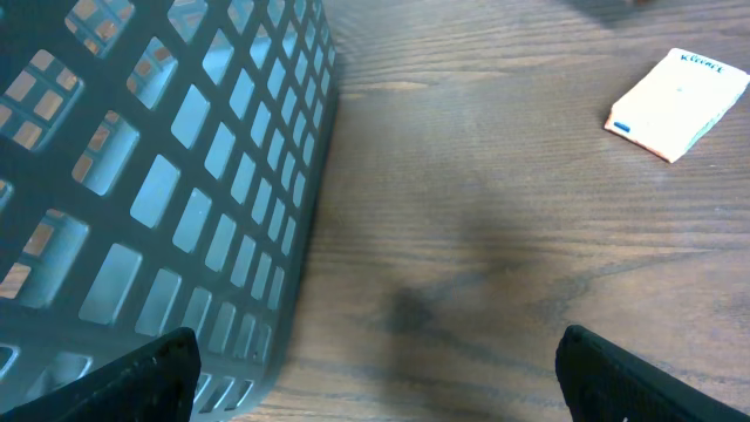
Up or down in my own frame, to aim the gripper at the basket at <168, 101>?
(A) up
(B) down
(A)
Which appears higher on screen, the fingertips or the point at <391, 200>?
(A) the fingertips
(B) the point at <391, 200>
(B)
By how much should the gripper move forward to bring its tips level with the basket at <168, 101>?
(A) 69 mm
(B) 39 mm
(A)
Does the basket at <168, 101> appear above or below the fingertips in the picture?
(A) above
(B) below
(A)
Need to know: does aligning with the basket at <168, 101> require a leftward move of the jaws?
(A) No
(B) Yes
(B)
